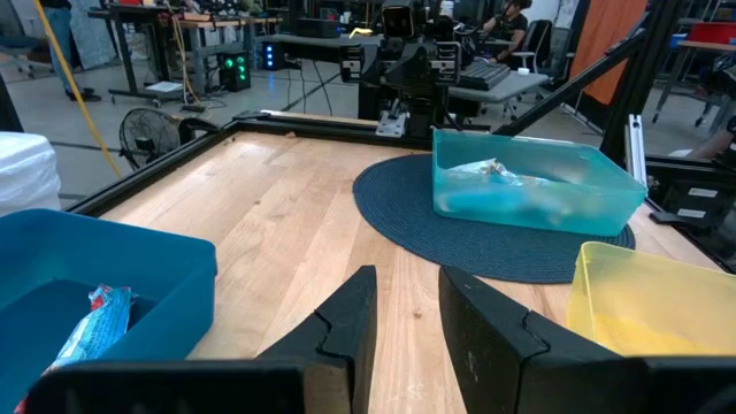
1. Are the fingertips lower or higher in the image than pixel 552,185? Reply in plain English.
The fingertips are lower in the image.
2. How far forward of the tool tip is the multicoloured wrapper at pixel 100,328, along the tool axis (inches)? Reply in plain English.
Ignoring sideways offset, the multicoloured wrapper at pixel 100,328 is ahead of the fingertips along the gripper's pointing direction by 4.3 in.
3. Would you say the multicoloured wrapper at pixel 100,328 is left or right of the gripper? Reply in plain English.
With respect to the fingers, the multicoloured wrapper at pixel 100,328 is located on the left.
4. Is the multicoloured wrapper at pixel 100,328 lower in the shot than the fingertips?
Yes.
